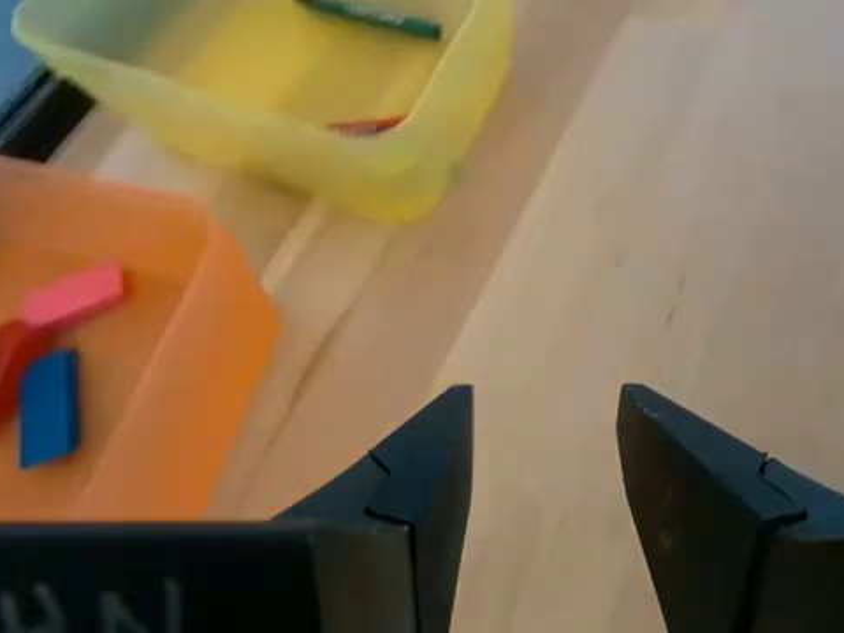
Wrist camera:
If the blue eraser located at (x=50, y=385) swapped spots with whatever lies at the centre of the frame, would the centre item head right or left? Format: JSON
Answer: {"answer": "left"}
To push the red eraser located at (x=21, y=341) off the farther of the photo's left and right edges, which side of it do I poke, right or left? Format: JSON
Answer: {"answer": "left"}
Dragging the orange bin located at (x=174, y=350) to the right in the image: toward the centre or away from the centre? Format: JSON
Answer: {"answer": "toward the centre"}
If I draw an arrow from the gripper to the pink eraser located at (x=85, y=292), does it point right or left? Format: JSON
Answer: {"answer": "left"}
